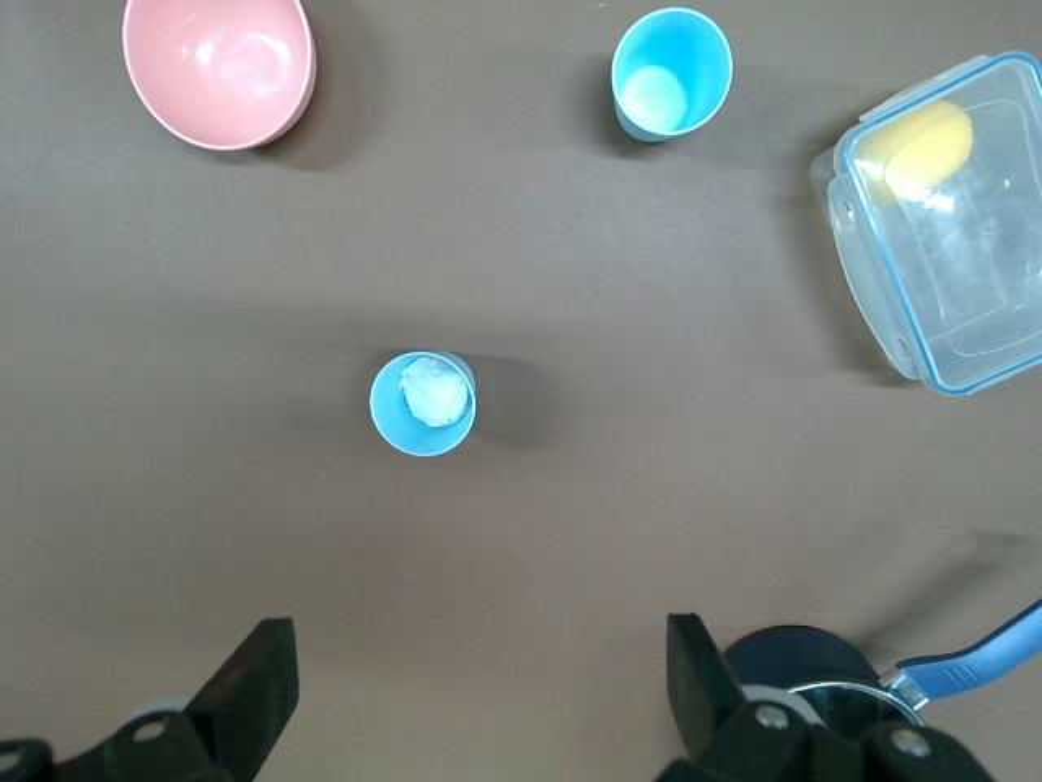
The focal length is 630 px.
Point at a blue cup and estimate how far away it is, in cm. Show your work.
Pixel: (399, 427)
Edges: (370, 404), (476, 404)
Size in the image = 476 - 370 = 106 px
Real size ≈ 8.1 cm
Depth = focal length * real size / size in the image = 630 * 8.1 / 106 = 48.1 cm
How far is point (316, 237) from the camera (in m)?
0.51
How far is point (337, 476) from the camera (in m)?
0.55
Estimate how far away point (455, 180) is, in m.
0.50
